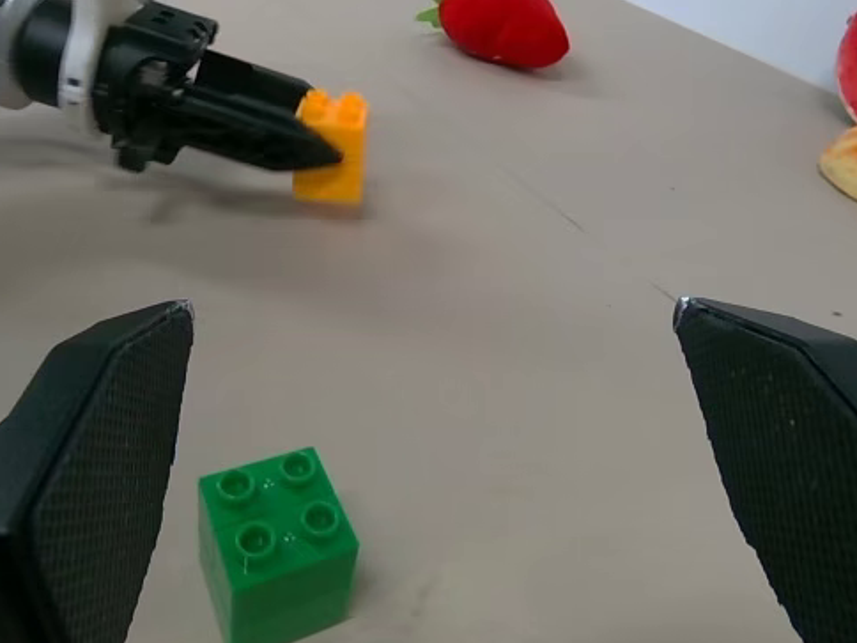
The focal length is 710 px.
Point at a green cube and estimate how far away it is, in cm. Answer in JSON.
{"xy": [275, 550], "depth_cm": 15.3}
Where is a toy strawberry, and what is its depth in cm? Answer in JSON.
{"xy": [505, 20], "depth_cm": 49.5}
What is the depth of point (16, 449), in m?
0.061
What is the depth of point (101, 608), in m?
0.067
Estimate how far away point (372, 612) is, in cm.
18.3
